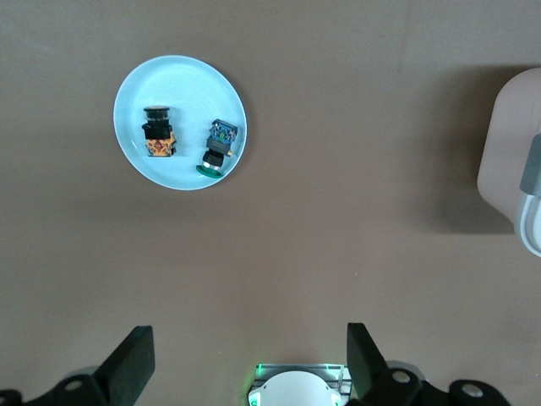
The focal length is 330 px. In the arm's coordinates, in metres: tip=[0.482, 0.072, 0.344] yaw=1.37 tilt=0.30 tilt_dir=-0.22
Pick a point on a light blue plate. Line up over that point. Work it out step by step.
Light blue plate: at (183, 84)
Spot straight below the gripper: (266, 158)
Gap right in the image: about -0.112 m
Gap up in the image: about 0.106 m
Image right, in the arm's axes = (cos(yaw), sin(yaw)) = (cos(1.37), sin(1.37)) = (0.199, 0.980)
Image up, in the arm's axes = (-sin(yaw), cos(yaw)) = (-0.980, 0.199)
Move = gap right * image right + gap up * image up = -0.112 * (0.199, 0.980) + 0.106 * (-0.980, 0.199) = (-0.126, -0.089) m
New position = tip + move = (0.482, 0.072) + (-0.126, -0.089) = (0.356, -0.017) m
Length of the move = sqrt((-0.126)^2 + (-0.089)^2) = 0.154 m
Lined up before the move (within 0.02 m)? 0.154 >= 0.02, so no
